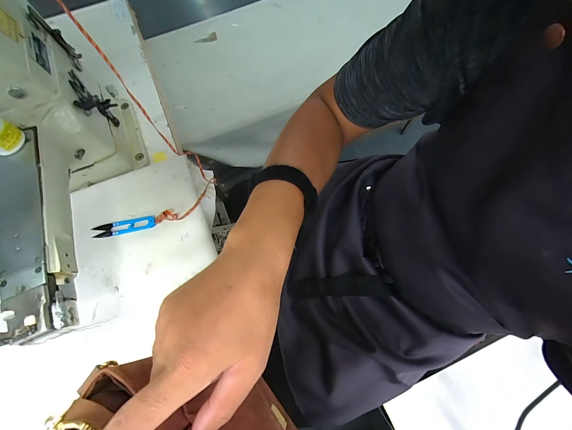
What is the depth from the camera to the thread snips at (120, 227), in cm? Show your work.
Edges: (92, 235), (157, 223)
Physical span across the view ≈ 10.4 cm
Span in pixels = √((157 - 92)² + (235 - 223)²) = 66 px
Focal length ≈ 250 px
Depth = focal length × physical span / span in pixels = 250 × 10.4 / 66 = 39.4 cm
